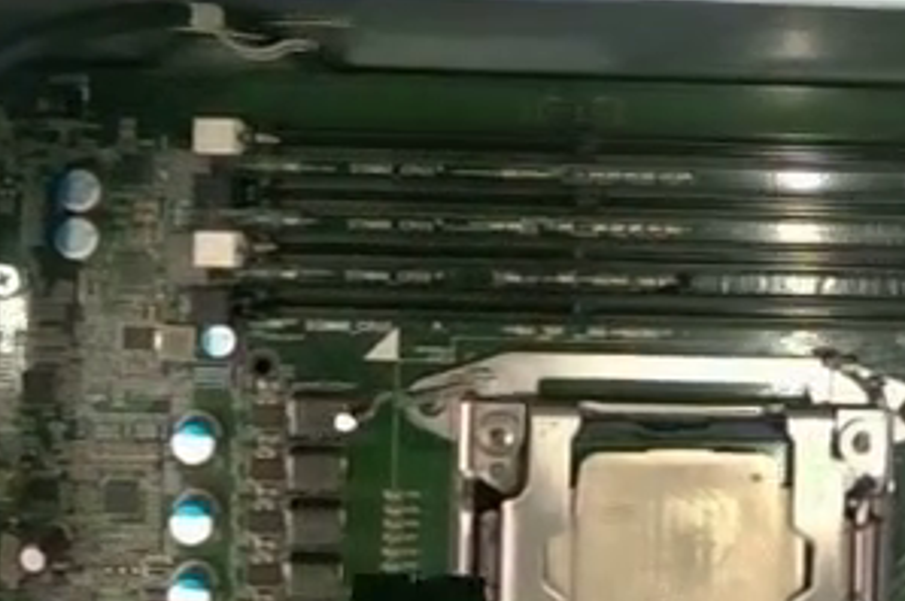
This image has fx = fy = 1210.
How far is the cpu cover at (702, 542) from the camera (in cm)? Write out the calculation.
Physical size ~ 8.2 cm
Endpoints: (449, 534), (883, 548)
Size in the image = sqrt((883 - 449)**2 + (548 - 534)**2) = 434 px
Depth = focal length * physical size / size in the image = 1210 * 8.2 / 434 = 22.9 cm
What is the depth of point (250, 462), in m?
0.231
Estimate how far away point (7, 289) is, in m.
0.229
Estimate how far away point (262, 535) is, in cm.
23.0
